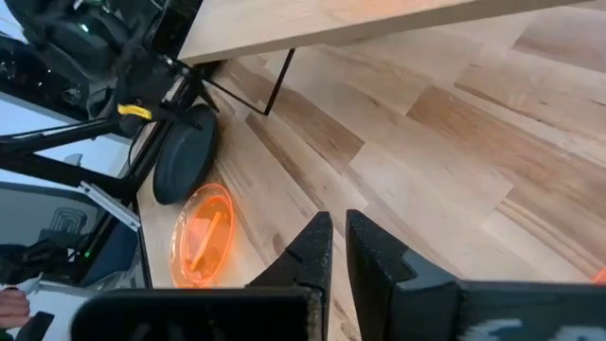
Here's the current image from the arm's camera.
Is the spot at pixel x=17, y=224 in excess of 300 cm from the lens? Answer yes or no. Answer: no
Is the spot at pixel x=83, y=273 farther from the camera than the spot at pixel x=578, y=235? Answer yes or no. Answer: yes
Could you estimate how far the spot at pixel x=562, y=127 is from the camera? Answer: 21.7 cm
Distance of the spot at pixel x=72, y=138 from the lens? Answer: 59.5 cm
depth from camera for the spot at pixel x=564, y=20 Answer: 23.9 cm
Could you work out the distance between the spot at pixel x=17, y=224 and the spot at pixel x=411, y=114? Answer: 199.5 cm
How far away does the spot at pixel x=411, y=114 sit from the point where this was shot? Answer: 30.0 cm
